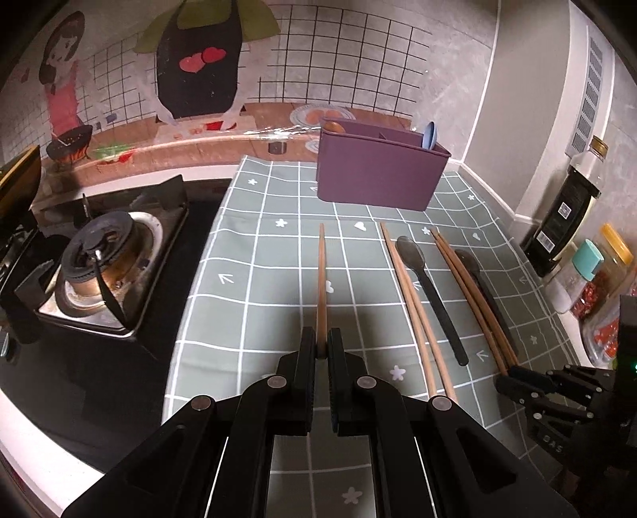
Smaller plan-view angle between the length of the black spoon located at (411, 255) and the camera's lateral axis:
77 deg
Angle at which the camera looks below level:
44 deg
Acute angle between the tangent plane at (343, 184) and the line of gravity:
1 deg
